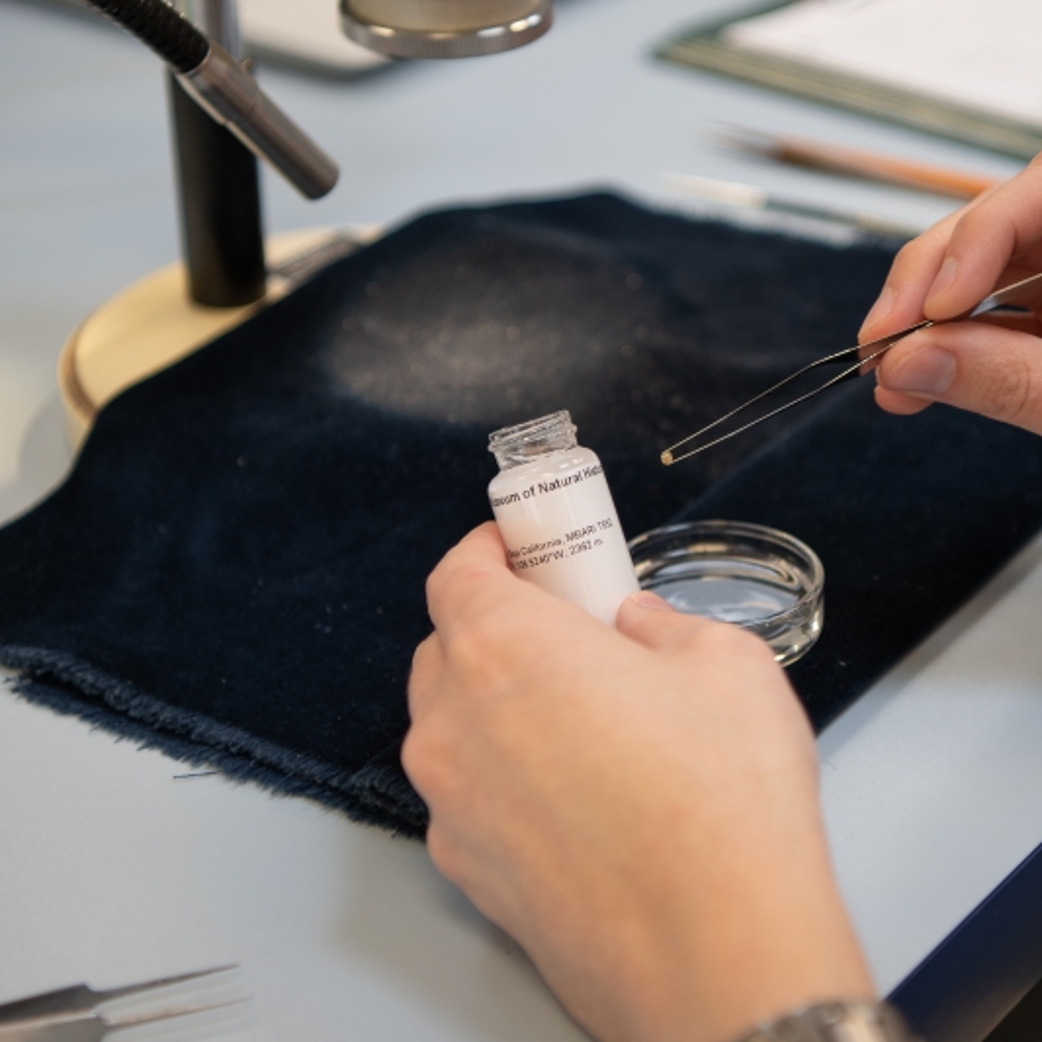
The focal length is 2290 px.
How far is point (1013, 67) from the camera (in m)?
0.968
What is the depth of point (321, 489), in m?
0.663
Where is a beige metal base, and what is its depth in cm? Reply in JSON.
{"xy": [171, 325], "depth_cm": 74.6}
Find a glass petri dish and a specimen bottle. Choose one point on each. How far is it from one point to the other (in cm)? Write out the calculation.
Glass petri dish: at (738, 579), depth ≈ 62.9 cm
Specimen bottle: at (560, 517), depth ≈ 54.9 cm
Difference across the image ≈ 4.8 cm
Depth difference = 62.9 - 54.9 = 8.0 cm
Total distance = √(difference across the image² + depth difference²) = √(4.8² + 8.0²) = 9.3 cm
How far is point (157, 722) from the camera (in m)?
0.582
